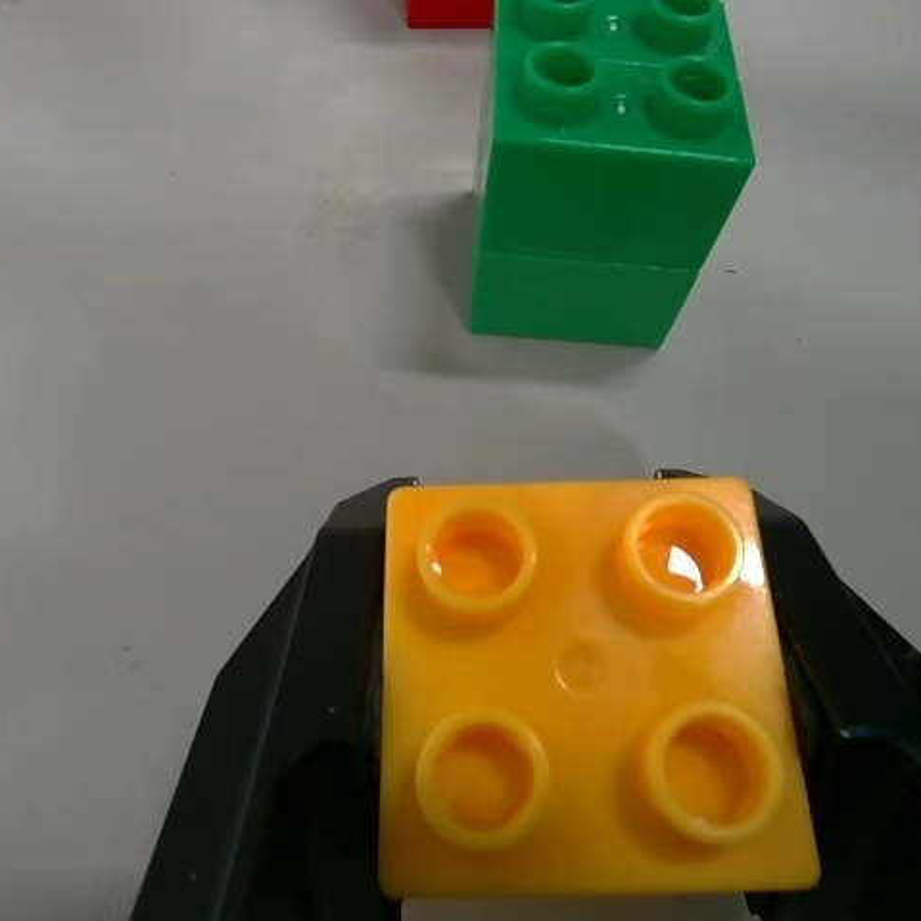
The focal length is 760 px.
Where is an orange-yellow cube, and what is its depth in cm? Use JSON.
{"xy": [590, 739], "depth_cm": 6.1}
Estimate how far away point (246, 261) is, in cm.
11.9
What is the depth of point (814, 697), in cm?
6.3
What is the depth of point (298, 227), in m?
0.12
